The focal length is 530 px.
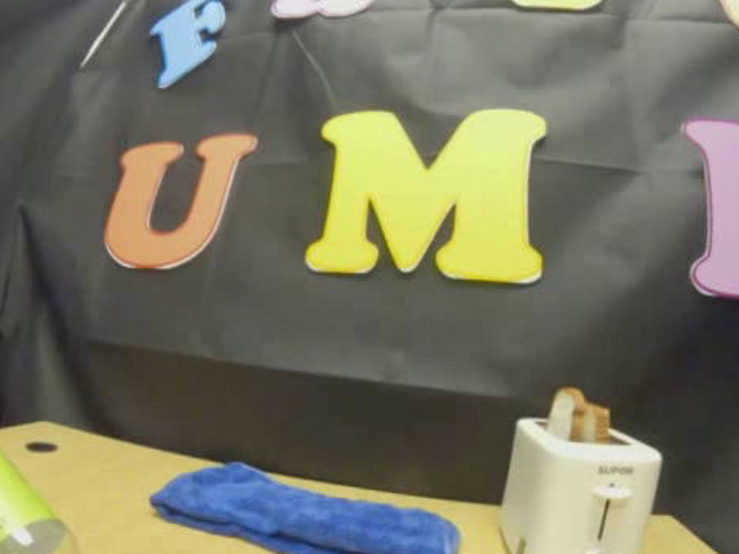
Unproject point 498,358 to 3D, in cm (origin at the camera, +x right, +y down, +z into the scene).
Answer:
(17.4, 12.1, 66.2)

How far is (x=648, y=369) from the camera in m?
0.59

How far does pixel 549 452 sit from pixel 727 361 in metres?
0.33

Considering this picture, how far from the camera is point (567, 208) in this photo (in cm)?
67.7

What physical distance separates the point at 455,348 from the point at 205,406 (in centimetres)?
42.5

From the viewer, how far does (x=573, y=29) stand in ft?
2.47

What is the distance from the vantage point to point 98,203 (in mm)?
987

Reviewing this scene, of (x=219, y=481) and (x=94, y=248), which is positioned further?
(x=94, y=248)

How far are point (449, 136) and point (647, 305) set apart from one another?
0.41 m

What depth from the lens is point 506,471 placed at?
632 mm

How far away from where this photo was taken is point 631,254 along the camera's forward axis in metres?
0.62

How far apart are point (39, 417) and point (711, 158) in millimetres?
1348

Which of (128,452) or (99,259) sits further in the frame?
(99,259)

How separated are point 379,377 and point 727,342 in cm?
49.2

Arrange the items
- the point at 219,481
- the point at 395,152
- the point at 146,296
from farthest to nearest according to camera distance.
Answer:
the point at 146,296
the point at 395,152
the point at 219,481

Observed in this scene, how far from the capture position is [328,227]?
801mm

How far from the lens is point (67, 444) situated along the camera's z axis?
2.483 ft

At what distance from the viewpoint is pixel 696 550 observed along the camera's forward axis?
443 millimetres

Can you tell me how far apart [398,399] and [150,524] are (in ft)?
1.26

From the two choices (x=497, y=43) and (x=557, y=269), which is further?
(x=497, y=43)

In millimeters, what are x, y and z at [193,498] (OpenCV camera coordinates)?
(-212, 287, 520)

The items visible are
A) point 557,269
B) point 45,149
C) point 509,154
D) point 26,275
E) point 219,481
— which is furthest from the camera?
point 45,149

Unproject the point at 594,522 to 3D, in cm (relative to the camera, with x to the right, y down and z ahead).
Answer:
(21.0, 24.8, 38.3)
